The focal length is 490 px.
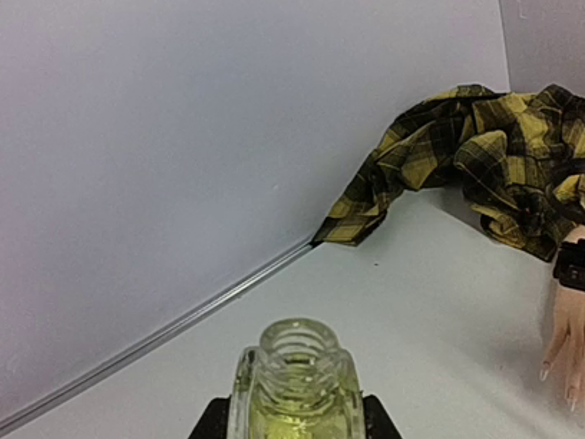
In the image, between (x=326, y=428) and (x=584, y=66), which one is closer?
(x=326, y=428)

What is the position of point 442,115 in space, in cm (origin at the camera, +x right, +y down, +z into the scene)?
(22.7, -15.4, 70.3)

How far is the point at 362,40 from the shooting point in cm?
67.5

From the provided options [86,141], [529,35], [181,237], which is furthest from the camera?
[529,35]

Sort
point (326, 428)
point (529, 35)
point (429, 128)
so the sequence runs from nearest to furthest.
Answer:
point (326, 428)
point (429, 128)
point (529, 35)

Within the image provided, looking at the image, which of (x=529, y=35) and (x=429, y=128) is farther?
(x=529, y=35)

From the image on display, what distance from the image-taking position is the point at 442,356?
0.490m

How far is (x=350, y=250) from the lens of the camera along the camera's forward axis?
0.677 m

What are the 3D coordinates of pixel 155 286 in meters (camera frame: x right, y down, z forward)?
(-0.189, 0.094, 0.656)

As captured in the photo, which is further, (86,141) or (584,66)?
(584,66)

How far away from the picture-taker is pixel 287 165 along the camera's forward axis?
0.692m

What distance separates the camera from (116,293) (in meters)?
0.631

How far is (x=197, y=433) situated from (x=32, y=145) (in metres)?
0.522

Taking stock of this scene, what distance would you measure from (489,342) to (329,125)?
382mm

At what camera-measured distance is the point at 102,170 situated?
0.559m

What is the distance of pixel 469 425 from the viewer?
16.35 inches

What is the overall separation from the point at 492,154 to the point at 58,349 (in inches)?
25.08

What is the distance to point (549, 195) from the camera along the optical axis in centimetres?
56.6

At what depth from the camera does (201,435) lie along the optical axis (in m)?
0.080

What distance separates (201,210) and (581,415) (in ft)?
1.684

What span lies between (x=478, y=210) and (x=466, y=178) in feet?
0.144

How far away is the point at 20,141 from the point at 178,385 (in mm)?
344

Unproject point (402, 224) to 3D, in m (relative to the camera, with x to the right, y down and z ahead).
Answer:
(0.156, 0.008, 0.684)
